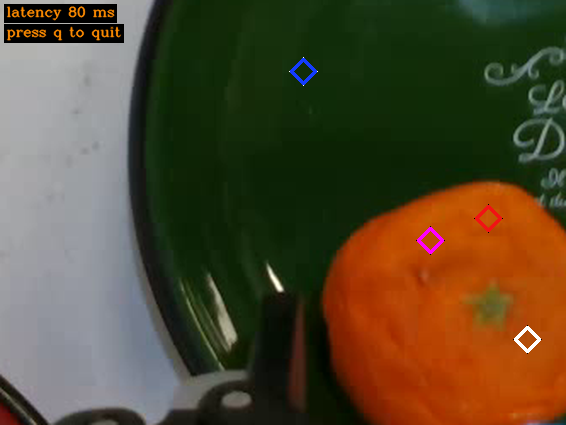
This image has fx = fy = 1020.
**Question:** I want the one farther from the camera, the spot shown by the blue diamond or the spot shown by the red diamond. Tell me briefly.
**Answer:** The spot shown by the blue diamond, by depth.

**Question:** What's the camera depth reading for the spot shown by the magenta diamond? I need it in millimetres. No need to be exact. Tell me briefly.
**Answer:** Maybe 219 mm.

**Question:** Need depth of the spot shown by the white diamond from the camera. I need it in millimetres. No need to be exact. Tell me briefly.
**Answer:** Somewhere near 215 mm.

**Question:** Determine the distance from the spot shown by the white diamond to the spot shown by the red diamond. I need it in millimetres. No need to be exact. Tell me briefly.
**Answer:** I get 27 mm.

